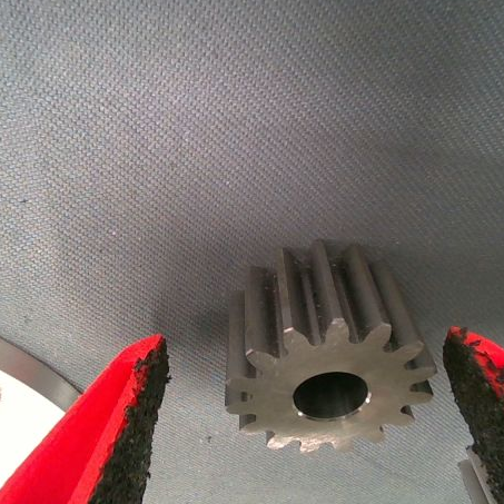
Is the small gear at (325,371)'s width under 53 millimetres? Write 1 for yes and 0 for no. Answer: 1
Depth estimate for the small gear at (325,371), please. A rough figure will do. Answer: 3 inches.
